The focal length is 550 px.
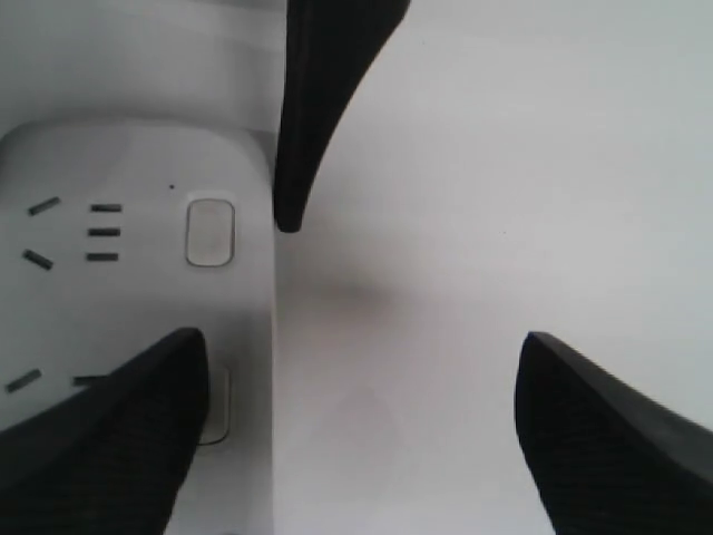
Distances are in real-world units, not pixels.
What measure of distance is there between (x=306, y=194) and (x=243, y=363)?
0.048 metres

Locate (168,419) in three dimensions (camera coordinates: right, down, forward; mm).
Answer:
(-34, 32, 100)

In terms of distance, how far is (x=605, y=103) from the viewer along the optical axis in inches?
8.06

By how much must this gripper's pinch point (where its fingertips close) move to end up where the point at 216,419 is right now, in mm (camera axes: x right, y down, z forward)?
(-35, 8, 11)

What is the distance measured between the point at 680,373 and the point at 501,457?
2.67 inches

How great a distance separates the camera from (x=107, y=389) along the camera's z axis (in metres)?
0.088

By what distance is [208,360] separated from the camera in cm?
13.4

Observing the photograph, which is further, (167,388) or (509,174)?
(509,174)

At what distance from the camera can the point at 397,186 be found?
0.184 metres

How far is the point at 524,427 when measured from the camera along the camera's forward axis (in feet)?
0.380

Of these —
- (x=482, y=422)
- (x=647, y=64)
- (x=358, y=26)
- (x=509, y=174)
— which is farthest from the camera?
(x=647, y=64)

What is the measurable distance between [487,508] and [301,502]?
2.15 inches

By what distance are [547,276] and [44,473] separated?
0.157 metres

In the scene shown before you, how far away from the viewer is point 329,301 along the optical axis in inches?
6.72

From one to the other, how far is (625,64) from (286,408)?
17.6 cm

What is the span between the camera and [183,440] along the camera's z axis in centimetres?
10.7

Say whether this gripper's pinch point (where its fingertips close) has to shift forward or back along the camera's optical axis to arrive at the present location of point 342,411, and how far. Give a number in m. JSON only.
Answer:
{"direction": "forward", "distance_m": 0.043}

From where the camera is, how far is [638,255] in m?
0.191

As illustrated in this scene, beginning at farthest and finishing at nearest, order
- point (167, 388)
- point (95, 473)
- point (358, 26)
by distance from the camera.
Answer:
point (358, 26)
point (167, 388)
point (95, 473)

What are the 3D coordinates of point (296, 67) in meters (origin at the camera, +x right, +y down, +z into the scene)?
(-0.014, -0.041, 0.127)

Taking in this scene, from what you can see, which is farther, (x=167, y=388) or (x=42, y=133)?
(x=42, y=133)

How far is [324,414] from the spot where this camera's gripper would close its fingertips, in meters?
0.046

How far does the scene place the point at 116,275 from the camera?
0.136 metres

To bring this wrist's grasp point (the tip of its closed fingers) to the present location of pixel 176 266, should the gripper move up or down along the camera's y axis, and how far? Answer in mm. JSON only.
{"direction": "up", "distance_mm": 28}

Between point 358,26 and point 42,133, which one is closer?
point 358,26

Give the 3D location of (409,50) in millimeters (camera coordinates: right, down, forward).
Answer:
(19, -70, 198)

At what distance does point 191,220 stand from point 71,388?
48mm
